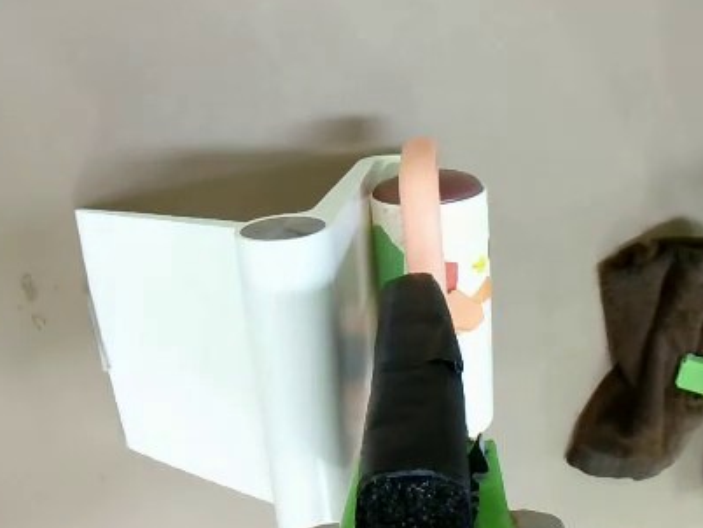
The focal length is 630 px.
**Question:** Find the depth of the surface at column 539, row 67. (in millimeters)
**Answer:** About 279 millimeters from the camera.

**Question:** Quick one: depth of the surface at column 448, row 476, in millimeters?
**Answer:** I'd estimate 103 millimeters.

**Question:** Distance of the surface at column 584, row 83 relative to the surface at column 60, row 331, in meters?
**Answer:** Around 0.265 meters, point to point.

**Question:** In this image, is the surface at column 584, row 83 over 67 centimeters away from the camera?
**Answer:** No.

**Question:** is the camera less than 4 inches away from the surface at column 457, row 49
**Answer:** No.

